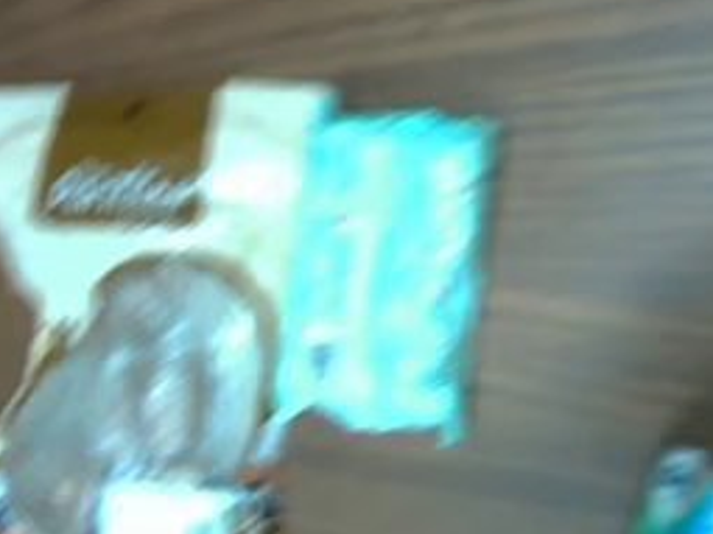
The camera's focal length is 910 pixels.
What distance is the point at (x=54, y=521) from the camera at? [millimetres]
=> 388 mm.
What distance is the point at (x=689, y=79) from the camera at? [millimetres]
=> 327 mm.
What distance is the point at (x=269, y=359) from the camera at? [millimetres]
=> 376 mm.
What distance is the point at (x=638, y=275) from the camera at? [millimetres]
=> 333 mm.
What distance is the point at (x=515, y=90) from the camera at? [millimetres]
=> 351 mm.
